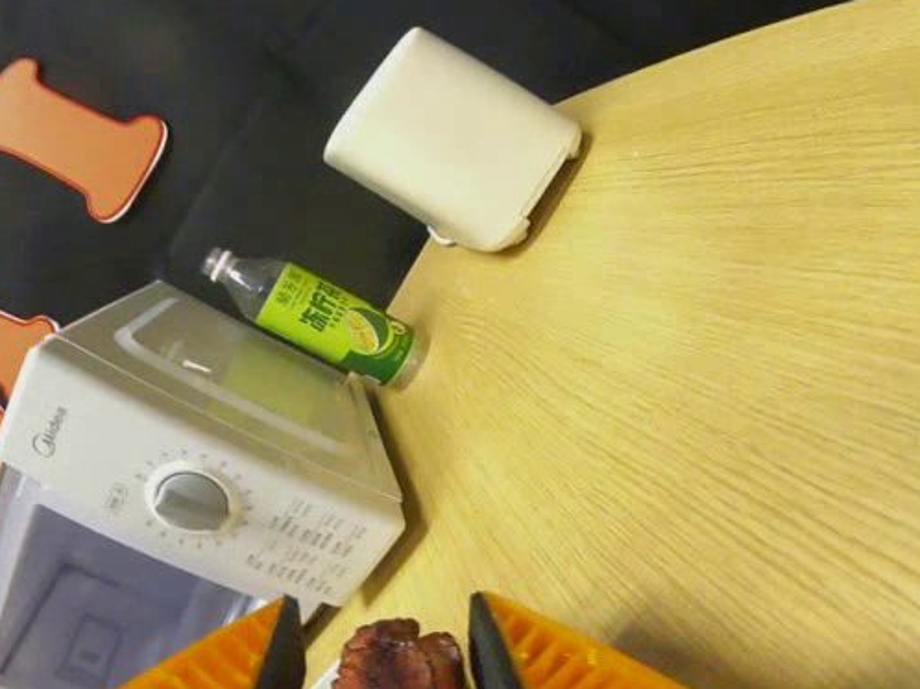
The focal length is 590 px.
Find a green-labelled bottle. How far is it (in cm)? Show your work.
Location: (320, 320)
Edge pixels: (202, 257), (403, 363)
Span in the image = sqrt((403 - 202)^2 + (363 - 257)^2) = 227 px
Real span ≈ 19.8 cm
Distance = focal length * real span / span in the image = 590 * 19.8 / 227 = 51.5 cm
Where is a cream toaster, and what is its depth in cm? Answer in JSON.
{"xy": [455, 139], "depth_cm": 36.6}
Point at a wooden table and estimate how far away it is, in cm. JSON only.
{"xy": [810, 327], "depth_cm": 14.6}
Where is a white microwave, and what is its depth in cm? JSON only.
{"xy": [191, 503], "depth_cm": 29.0}
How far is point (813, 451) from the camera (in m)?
0.126
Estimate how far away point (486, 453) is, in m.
0.311
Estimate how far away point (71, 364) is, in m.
0.273
